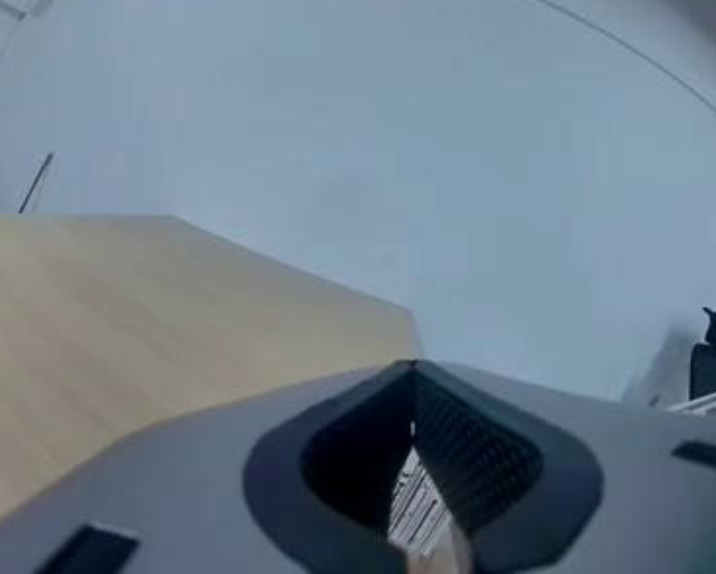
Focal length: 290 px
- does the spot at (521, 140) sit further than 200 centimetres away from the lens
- No
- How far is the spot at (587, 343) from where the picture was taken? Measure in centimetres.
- I'd estimate 99.6 centimetres.
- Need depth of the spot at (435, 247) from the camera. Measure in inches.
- About 38.2 inches from the camera.
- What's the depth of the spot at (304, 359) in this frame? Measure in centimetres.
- It's 54.0 centimetres away.
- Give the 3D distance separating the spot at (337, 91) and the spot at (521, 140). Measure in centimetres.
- Around 67.8 centimetres, point to point.
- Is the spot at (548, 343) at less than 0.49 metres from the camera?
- No
